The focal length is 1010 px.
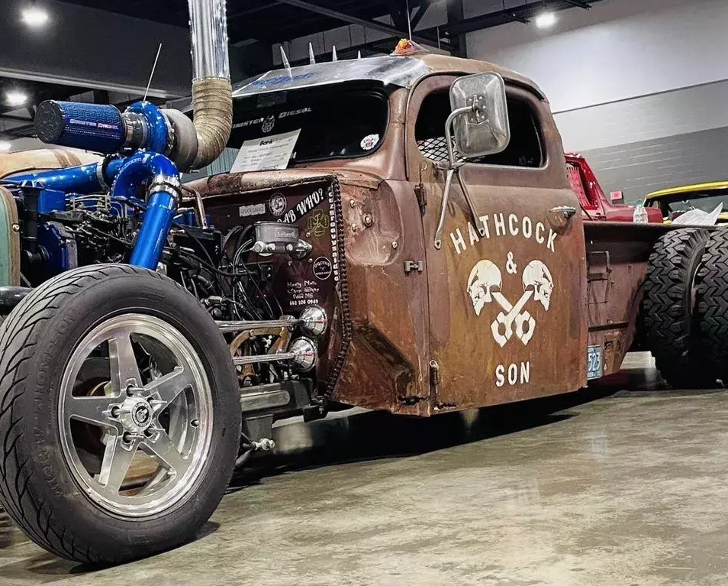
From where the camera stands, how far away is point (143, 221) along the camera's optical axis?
11.9 ft

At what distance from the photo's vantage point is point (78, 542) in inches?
110

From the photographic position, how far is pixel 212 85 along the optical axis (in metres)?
4.60

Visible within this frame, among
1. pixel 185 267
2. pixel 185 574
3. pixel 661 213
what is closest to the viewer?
pixel 185 574

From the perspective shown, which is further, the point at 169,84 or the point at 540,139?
the point at 169,84

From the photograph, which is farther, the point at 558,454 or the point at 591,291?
the point at 591,291

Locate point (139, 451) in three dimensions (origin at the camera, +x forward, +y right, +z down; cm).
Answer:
(333, -74, 52)

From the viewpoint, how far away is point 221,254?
168 inches

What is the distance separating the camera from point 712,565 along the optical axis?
2505 mm

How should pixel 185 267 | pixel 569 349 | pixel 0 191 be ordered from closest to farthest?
pixel 0 191, pixel 185 267, pixel 569 349

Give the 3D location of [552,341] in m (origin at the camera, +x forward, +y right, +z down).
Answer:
(5.04, 0.93, 0.24)

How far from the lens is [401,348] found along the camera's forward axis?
14.0 feet

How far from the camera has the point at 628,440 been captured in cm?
458

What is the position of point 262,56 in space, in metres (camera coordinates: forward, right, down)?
(20.27, -2.02, -4.73)

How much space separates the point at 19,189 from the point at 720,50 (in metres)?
16.1

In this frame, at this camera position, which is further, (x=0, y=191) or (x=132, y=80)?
(x=132, y=80)

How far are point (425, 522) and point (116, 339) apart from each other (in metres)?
1.12

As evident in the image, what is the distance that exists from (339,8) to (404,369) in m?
15.6

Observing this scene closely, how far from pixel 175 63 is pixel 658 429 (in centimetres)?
1435

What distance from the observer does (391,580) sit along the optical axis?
256 cm

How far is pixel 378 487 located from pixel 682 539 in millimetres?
1345

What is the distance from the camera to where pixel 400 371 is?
4305 millimetres

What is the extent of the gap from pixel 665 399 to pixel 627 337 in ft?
1.40
